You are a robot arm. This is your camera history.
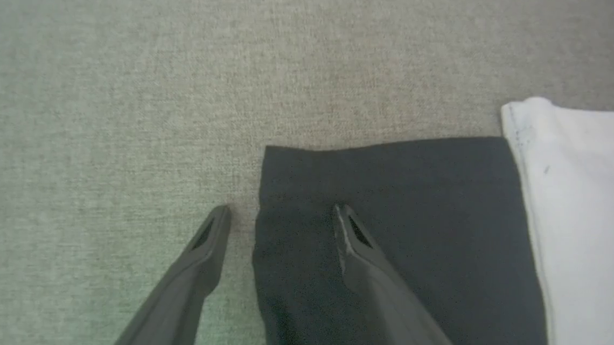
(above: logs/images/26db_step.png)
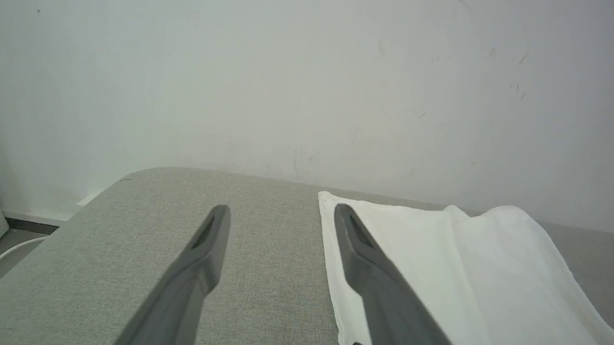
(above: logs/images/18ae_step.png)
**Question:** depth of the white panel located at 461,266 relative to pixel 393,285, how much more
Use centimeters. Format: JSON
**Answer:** {"answer_cm": 24.9}

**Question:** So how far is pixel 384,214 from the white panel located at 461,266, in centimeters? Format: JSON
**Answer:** {"answer_cm": 11.7}

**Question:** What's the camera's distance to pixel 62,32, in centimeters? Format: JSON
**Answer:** {"answer_cm": 47.4}

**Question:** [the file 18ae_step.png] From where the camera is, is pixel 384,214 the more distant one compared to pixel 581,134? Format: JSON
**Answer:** {"answer": false}

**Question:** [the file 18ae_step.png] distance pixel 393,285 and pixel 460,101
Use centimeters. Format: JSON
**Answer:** {"answer_cm": 57.1}

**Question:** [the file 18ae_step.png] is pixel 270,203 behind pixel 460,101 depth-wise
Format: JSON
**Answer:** {"answer": false}

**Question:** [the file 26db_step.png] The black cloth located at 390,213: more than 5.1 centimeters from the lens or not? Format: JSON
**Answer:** {"answer": true}

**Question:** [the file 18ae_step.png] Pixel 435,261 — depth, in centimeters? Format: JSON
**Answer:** {"answer_cm": 31.9}

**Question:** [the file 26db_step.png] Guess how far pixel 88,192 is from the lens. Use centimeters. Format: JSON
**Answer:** {"answer_cm": 11.4}

